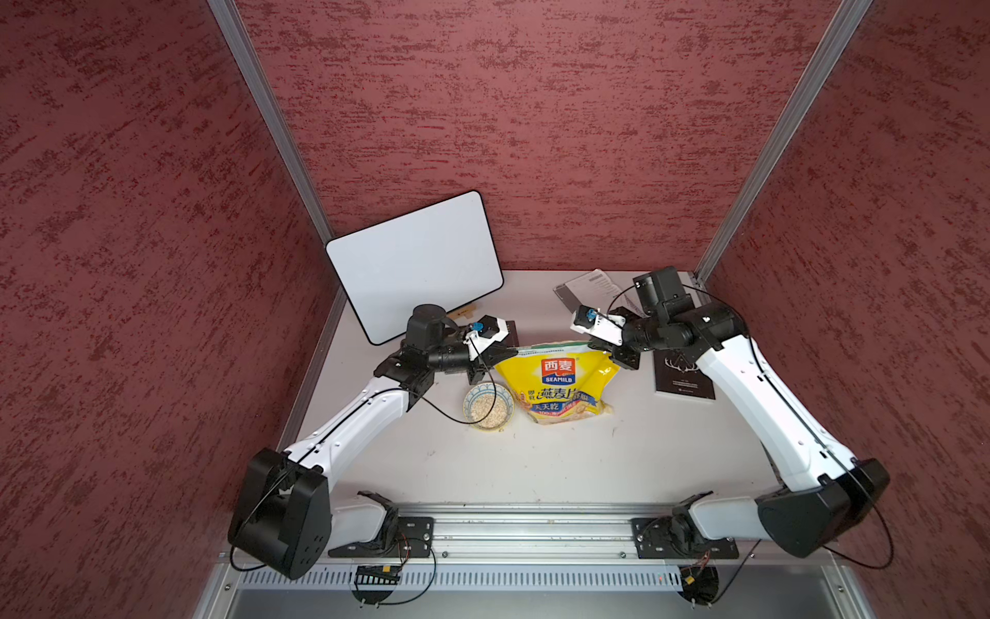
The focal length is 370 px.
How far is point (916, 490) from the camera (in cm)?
61.5
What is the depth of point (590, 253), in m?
1.214
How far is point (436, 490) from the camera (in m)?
0.801
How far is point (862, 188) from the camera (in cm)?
71.5
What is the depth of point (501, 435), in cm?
88.6
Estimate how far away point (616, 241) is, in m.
1.175
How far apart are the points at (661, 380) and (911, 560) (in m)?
0.499
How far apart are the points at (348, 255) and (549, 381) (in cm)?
54.5
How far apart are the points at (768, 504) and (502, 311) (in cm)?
79.5
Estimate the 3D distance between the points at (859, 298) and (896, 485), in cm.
33.2
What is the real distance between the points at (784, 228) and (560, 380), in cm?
67.4
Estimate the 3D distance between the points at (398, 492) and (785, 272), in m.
1.035
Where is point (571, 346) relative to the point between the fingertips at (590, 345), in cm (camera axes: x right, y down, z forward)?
-4.0, 0.1, -0.5
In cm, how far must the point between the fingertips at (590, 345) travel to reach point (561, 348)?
5.9
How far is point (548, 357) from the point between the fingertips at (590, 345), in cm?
8.8
